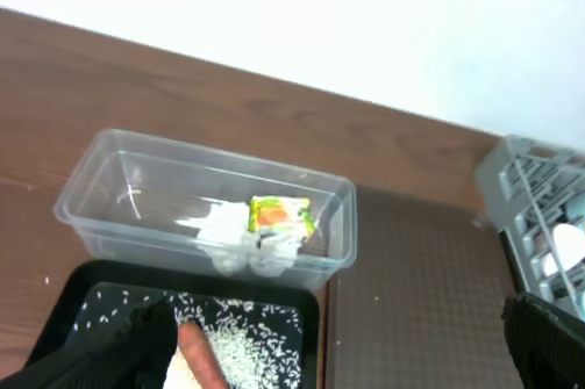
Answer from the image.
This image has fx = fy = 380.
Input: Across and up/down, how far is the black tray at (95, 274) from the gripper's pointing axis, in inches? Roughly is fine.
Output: 11 inches to the left / 8 inches down
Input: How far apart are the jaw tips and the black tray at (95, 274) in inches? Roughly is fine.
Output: 17 inches
